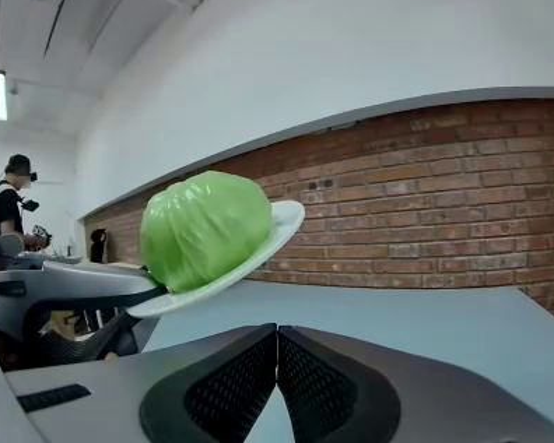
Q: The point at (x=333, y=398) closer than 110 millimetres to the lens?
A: yes
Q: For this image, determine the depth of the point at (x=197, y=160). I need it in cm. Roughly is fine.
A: 106 centimetres
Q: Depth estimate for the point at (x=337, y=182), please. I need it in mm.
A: 821 millimetres
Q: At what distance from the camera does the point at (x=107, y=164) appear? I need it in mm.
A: 1887 millimetres
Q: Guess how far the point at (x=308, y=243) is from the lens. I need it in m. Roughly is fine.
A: 0.89 metres
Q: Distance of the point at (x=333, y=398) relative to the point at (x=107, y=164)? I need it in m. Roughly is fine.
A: 2.70 metres
